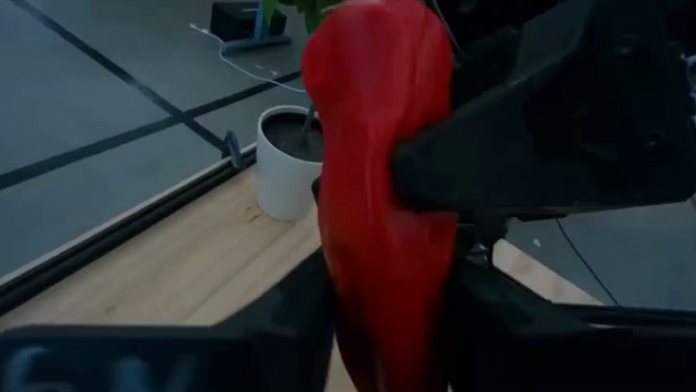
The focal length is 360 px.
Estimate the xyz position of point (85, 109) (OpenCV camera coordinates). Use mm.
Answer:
(-1292, -429, 1765)

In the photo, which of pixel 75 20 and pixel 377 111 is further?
pixel 75 20

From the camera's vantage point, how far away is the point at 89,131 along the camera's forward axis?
1.666 meters

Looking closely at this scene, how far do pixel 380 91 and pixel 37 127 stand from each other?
2059 mm

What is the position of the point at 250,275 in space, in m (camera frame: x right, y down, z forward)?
(-0.130, 0.106, 0.479)

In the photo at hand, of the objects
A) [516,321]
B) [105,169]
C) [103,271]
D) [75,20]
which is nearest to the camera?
[516,321]

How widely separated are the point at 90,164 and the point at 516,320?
186.3 centimetres

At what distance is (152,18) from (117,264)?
2.873 m

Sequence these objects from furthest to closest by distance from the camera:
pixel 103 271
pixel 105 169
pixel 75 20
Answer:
1. pixel 75 20
2. pixel 105 169
3. pixel 103 271

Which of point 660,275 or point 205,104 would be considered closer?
point 205,104

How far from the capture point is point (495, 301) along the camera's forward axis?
0.223ft

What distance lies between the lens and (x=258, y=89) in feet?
7.989

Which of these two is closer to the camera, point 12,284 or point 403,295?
point 403,295

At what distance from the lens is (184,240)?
1.575 ft

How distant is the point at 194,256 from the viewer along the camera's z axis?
0.469 meters

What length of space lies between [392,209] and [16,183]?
1802 millimetres

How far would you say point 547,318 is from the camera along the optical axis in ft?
0.200

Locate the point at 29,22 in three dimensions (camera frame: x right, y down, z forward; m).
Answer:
(-1.864, -1.014, 2.109)

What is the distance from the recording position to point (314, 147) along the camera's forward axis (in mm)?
515

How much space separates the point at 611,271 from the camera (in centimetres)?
237.9

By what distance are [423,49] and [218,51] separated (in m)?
2.910

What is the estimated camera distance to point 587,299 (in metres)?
0.676

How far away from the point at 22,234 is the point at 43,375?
1.614m
